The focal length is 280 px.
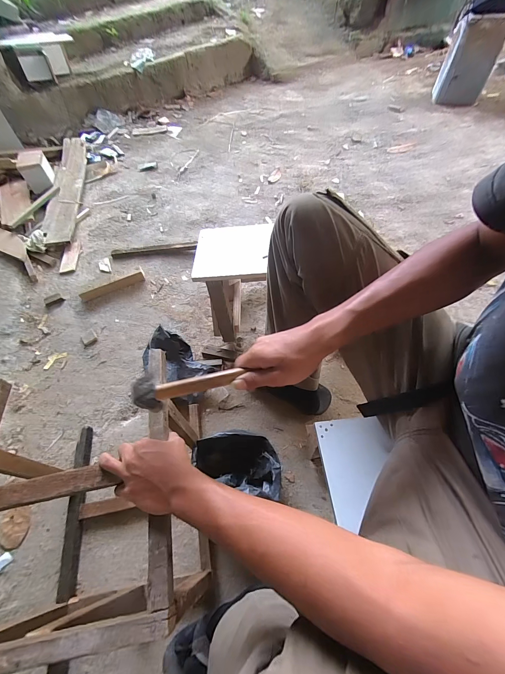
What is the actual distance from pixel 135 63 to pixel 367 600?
260.7 centimetres

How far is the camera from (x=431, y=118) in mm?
1608

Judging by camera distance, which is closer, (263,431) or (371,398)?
(371,398)

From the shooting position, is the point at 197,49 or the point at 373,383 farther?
the point at 197,49

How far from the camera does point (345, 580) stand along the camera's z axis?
0.700ft

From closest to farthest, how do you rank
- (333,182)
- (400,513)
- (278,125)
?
1. (400,513)
2. (333,182)
3. (278,125)

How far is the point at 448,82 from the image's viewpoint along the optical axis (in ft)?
5.240

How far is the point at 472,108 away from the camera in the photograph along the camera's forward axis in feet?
5.453

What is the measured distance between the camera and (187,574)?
1.918 ft

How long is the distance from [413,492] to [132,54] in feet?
8.729

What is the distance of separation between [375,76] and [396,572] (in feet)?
9.504

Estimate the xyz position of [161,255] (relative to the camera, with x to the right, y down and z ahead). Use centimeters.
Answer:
(-36.9, -32.9, 110.4)

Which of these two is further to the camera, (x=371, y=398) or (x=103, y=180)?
(x=103, y=180)

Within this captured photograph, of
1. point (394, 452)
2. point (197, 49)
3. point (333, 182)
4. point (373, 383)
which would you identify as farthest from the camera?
point (197, 49)

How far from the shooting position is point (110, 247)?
117.7 cm

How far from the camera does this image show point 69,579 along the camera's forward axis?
586mm

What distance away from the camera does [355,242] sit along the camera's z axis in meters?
0.425

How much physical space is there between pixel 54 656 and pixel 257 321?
2.581 ft

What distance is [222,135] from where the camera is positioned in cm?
165.8

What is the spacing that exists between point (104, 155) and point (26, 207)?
0.585 metres

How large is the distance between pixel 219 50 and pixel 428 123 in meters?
1.519

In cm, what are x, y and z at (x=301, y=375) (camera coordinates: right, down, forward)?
(5.9, 4.6, 34.1)

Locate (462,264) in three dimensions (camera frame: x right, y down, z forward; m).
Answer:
(0.243, -0.085, 0.324)
